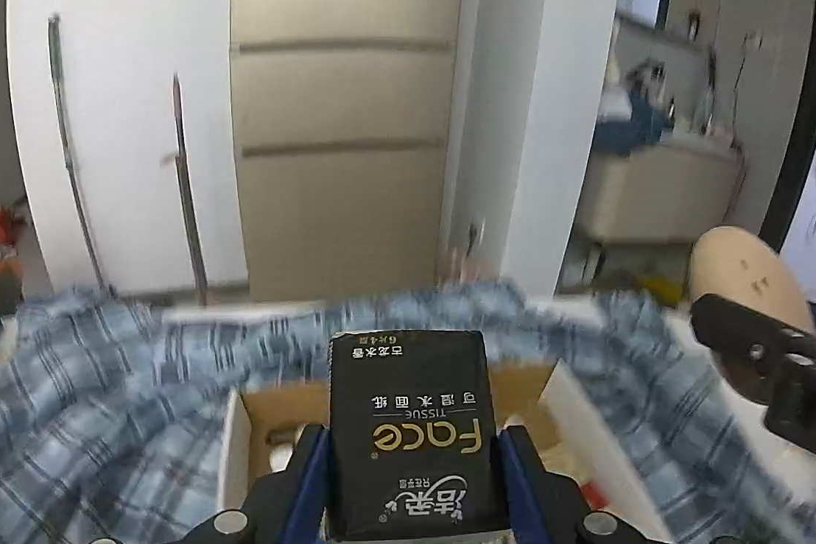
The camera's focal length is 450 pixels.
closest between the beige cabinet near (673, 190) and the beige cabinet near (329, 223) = the beige cabinet near (329, 223)
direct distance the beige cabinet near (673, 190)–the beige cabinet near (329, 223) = 47.3 inches
